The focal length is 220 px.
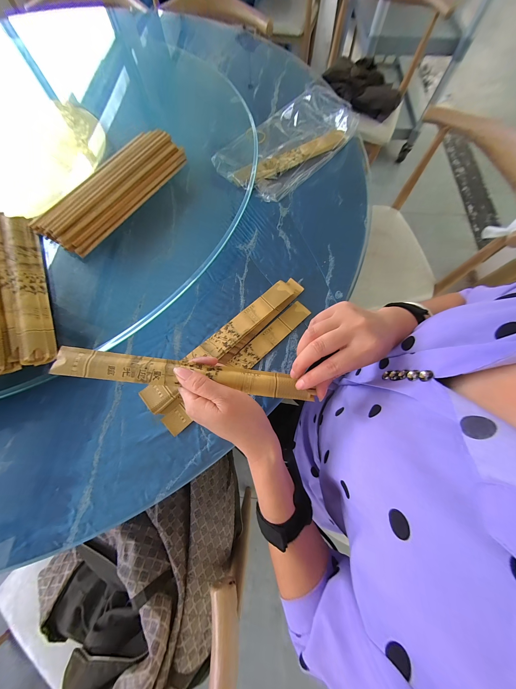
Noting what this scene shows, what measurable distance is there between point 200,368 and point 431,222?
72.26 inches

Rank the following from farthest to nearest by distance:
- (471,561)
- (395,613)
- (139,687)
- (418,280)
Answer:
(418,280), (139,687), (395,613), (471,561)

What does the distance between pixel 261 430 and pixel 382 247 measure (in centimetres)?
81.6

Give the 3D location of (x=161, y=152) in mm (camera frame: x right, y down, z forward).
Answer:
(-170, -338, 392)

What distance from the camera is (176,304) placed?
35.9 cm

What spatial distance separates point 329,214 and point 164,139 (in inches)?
12.67

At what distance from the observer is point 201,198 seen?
16.81 inches

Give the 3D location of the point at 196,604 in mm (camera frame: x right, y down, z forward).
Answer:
(-108, 457, 391)

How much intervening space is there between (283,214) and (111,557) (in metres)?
0.760

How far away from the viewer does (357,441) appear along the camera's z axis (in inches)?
8.82

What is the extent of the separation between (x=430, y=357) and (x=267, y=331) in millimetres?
201

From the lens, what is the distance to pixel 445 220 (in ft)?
4.556

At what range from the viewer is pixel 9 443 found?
11.66 inches

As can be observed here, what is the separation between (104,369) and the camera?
0.220m

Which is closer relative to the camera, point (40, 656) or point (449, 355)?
point (449, 355)

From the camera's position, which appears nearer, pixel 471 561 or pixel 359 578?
pixel 471 561

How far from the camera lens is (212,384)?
0.714ft

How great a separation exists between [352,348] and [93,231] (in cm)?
42.4

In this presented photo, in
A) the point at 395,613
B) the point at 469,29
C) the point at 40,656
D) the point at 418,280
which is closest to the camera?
the point at 395,613

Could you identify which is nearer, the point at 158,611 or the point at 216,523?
the point at 158,611

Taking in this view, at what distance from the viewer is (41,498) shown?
277 millimetres

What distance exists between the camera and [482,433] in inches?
5.47

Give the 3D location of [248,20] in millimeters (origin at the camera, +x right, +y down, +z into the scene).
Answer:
(-37, -1220, 838)
